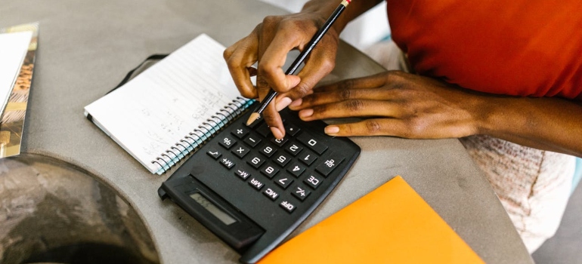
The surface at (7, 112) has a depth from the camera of fifty-six centimetres.
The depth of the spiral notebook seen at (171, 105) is fifty-nine centimetres.
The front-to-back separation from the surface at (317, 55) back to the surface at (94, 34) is nine centimetres.
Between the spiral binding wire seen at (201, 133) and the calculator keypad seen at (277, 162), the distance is eight centimetres.
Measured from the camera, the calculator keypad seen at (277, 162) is fifty-three centimetres away.
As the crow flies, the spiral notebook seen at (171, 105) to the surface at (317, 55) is fifteen centimetres.
